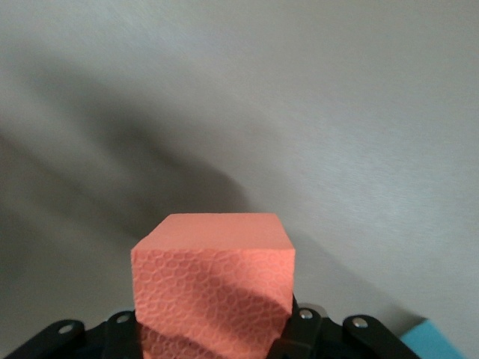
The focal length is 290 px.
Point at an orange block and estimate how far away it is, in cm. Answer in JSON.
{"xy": [213, 273], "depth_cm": 10.3}
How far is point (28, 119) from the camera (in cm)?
22.5
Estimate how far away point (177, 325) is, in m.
0.106
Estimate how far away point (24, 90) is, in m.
0.222
